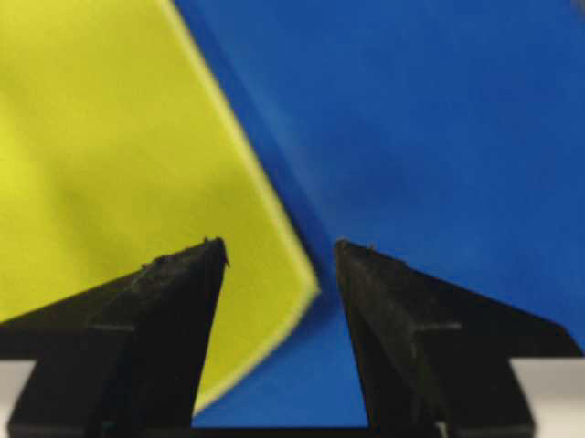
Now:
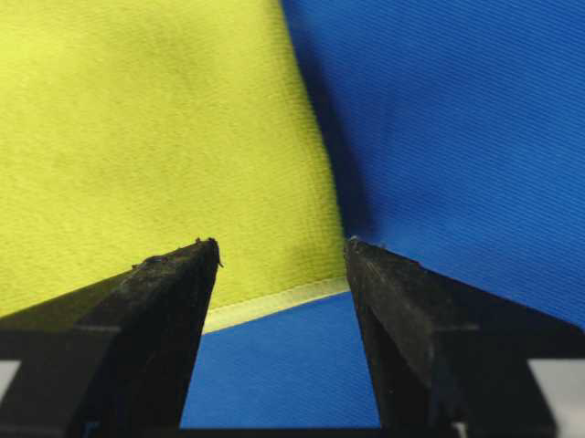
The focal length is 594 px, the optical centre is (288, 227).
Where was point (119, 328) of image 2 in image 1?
on the gripper
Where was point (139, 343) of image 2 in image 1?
on the gripper
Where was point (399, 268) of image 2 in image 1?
on the gripper
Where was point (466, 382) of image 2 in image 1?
on the gripper
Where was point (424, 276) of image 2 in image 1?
on the gripper
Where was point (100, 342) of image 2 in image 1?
on the gripper
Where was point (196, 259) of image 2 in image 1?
on the gripper
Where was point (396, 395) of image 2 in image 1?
on the gripper
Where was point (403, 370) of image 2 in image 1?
on the gripper
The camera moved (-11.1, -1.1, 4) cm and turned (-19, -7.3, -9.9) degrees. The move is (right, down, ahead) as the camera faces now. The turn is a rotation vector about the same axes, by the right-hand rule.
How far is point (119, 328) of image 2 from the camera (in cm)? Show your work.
Match in image 1: it moves with the camera, so can't triangulate
Depth ≈ 8.8 cm
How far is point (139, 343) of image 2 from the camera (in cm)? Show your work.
Match in image 1: it moves with the camera, so can't triangulate
Depth ≈ 10.0 cm
